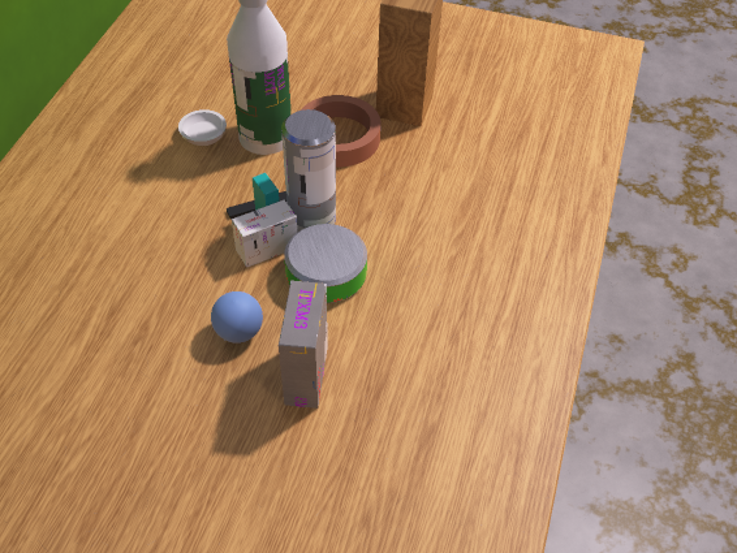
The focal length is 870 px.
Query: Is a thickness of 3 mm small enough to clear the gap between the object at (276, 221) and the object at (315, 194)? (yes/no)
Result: Yes
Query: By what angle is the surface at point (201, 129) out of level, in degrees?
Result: Roughly 1 deg
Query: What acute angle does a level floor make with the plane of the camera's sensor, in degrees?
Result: Roughly 40 deg
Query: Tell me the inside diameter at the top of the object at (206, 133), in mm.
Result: Roughly 48 mm
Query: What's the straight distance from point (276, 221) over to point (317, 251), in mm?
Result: Roughly 52 mm
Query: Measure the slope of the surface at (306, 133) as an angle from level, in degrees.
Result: Roughly 1 deg
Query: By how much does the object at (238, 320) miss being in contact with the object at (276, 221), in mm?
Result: Roughly 60 mm
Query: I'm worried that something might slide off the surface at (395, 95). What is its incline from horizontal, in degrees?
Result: Roughly 90 deg
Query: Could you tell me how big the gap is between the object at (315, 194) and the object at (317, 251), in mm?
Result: Roughly 10 mm
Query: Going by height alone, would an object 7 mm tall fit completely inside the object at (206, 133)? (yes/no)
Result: Yes
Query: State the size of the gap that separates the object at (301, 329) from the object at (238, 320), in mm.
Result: Roughly 33 mm
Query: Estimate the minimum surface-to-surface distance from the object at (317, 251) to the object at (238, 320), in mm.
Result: Roughly 48 mm
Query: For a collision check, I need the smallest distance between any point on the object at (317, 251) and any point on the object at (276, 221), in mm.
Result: Roughly 5 mm
